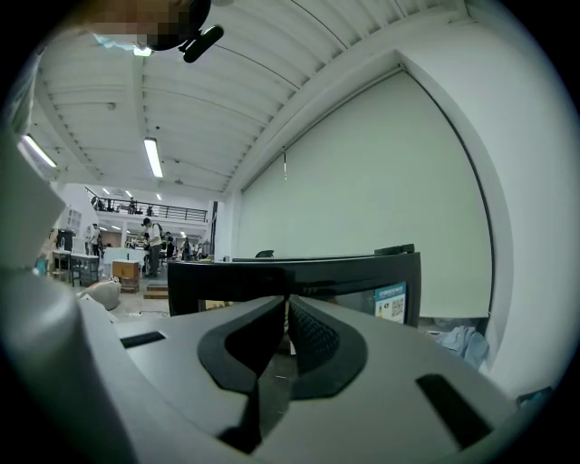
Depth to the spot at x=196, y=159, please. Use metres. A rough figure will do.
=> The depth is 2.4 m.
Measured from the camera, is the spot at x=239, y=240 farther than the spot at x=272, y=144?
=> yes
the depth at the spot at x=206, y=196 (metres)? A rough figure will do.
=> Somewhere near 3.6 m.
